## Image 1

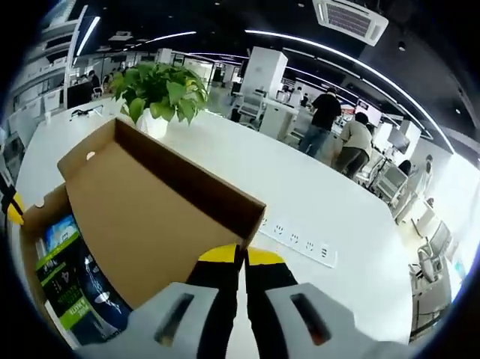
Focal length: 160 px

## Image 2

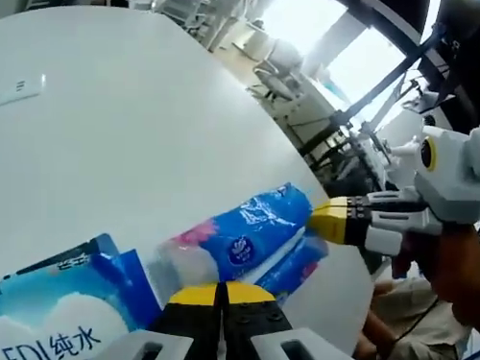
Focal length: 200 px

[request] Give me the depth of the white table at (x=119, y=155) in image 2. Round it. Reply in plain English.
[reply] The camera is 0.2 metres from the white table at (x=119, y=155) in image 2.
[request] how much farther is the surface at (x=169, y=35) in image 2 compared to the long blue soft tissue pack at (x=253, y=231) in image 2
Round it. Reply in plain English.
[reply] Roughly 0.3 metres.
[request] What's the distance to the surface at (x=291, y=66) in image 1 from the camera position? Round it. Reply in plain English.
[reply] The surface at (x=291, y=66) in image 1 sits about 4.6 metres away.
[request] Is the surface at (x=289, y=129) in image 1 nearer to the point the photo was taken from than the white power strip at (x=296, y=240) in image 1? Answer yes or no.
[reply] No.
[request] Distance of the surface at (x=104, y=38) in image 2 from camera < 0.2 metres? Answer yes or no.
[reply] No.
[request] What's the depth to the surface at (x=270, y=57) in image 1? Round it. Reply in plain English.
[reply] Roughly 4.1 metres.
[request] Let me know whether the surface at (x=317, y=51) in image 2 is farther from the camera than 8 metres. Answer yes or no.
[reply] No.
